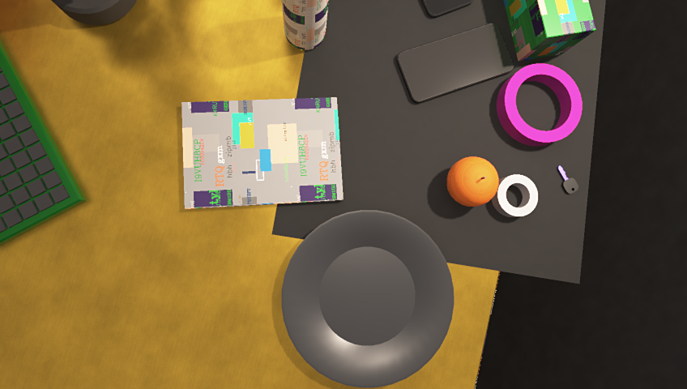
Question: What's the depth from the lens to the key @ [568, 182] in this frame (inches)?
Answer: 22.4

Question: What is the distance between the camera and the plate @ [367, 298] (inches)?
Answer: 20.8

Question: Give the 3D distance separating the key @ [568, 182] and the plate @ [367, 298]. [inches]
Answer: 12.1

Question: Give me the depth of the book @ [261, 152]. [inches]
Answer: 20.8

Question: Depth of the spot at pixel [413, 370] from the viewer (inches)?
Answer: 20.1

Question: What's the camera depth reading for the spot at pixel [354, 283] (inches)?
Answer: 20.8

